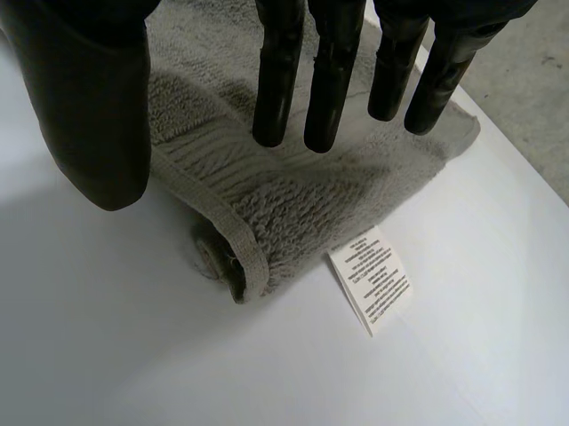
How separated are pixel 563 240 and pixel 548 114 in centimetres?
21.3

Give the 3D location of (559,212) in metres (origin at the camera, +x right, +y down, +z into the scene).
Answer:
(0.414, 0.004, 0.516)

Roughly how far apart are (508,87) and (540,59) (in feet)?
0.17

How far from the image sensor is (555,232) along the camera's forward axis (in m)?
0.45

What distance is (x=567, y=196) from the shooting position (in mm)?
563

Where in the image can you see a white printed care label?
[372,278]

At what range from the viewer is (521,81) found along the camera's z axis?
0.54 m

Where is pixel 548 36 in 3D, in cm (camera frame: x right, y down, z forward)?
(38.8, -25.2, 50.3)

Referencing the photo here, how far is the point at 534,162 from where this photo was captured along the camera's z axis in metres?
0.57

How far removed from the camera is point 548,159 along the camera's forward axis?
1.833ft

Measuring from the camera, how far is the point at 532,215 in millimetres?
445

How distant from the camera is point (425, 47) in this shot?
1.937 ft

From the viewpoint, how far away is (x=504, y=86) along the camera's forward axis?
21.83 inches
